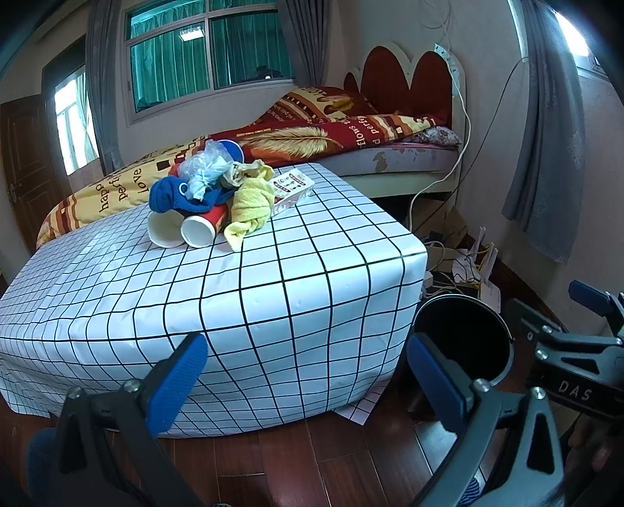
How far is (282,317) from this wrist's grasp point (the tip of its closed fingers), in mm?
118

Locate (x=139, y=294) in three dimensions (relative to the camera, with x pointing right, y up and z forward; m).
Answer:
(-0.214, -0.037, 0.254)

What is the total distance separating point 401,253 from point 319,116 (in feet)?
4.60

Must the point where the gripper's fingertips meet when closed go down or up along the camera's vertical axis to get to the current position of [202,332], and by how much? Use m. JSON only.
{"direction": "down", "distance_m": 0.036}

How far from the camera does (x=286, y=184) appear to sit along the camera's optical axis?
394mm

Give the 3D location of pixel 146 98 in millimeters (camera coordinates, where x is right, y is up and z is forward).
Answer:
(-1508, 1595, 1466)

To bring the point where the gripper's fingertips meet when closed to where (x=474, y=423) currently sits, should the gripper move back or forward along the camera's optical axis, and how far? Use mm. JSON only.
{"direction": "back", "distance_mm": 84}

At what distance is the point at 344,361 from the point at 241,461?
0.39m

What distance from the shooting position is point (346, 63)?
5.137 ft

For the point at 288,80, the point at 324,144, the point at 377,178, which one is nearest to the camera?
the point at 324,144

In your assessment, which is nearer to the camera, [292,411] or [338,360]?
[338,360]

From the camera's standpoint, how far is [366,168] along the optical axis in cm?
79.2

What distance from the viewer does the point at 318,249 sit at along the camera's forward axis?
11.25 inches

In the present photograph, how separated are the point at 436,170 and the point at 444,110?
0.33 m

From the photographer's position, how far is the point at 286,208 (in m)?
0.40

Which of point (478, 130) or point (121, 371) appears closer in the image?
point (121, 371)

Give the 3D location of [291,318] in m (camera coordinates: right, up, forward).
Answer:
(-0.014, -0.055, 0.248)

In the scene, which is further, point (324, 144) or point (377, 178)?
point (377, 178)

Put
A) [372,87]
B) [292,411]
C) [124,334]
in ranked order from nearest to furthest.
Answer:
[124,334] < [292,411] < [372,87]

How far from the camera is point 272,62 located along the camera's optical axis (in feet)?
5.47

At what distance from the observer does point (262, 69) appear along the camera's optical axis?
169.1 cm

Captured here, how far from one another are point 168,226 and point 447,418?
40.1 cm

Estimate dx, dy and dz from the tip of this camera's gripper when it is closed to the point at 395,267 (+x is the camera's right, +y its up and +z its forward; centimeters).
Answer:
(10.3, 3.3, 12.9)

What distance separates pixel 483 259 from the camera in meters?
0.79

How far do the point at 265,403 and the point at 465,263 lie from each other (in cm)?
93.0

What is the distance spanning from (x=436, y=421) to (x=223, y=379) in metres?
0.52

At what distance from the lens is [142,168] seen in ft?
2.02
